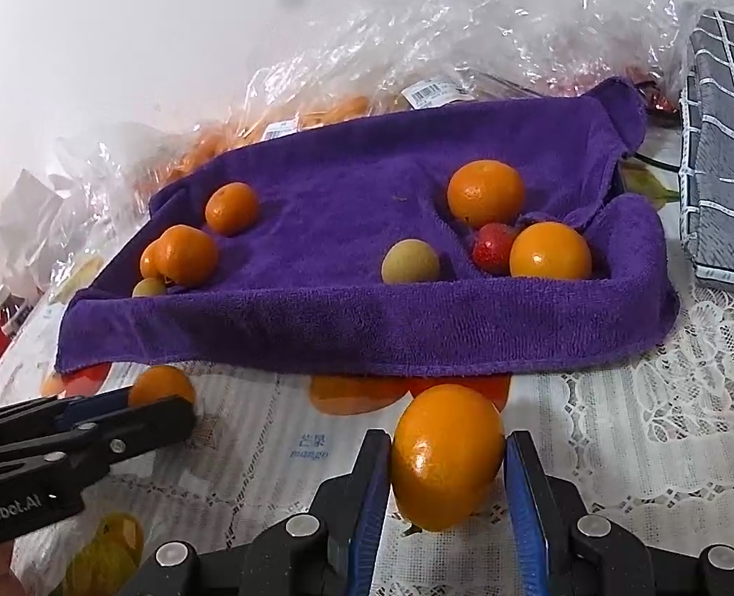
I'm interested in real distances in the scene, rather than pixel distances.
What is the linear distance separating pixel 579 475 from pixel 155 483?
0.569ft

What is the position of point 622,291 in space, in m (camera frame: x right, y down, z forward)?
(0.079, -0.003, 0.120)

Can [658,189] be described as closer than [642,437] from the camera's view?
No

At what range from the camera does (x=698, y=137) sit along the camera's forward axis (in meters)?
0.192

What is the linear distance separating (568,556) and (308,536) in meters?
0.049

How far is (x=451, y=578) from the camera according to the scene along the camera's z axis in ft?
0.345

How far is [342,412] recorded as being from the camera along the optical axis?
0.548 ft

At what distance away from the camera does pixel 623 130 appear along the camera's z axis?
0.236m

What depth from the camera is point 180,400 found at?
0.541ft

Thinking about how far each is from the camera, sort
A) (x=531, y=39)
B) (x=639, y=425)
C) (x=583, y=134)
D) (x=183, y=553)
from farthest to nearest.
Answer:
(x=531, y=39)
(x=583, y=134)
(x=639, y=425)
(x=183, y=553)

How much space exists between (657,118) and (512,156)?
14.1 cm

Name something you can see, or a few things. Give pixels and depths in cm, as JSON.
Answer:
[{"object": "purple towel", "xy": [326, 332], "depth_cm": 17.1}]

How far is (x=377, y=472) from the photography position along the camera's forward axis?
9.6 centimetres

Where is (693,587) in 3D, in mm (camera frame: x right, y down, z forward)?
(56, 51, 48)

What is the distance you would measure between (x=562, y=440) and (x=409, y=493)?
0.190 feet

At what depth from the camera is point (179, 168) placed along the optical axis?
447 millimetres

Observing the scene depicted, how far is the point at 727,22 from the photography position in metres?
0.218

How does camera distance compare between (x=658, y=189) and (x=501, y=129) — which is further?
(x=501, y=129)
